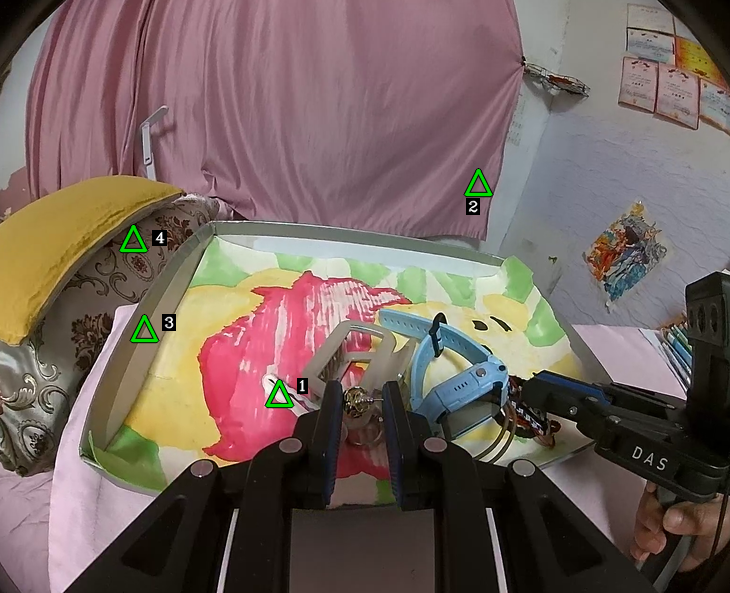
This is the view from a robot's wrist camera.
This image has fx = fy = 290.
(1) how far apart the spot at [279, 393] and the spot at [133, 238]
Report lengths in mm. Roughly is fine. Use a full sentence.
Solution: Measured in 3D, the distance from the spot at [279, 393] to the spot at [133, 238] is 568 millimeters.
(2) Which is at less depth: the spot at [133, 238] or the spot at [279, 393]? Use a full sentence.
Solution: Of the spot at [133, 238] and the spot at [279, 393], the one in front from the camera's view is the spot at [279, 393].
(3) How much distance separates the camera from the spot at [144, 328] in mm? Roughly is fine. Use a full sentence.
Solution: The spot at [144, 328] has a depth from the camera of 144 millimeters.
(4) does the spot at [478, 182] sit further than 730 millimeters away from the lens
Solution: yes
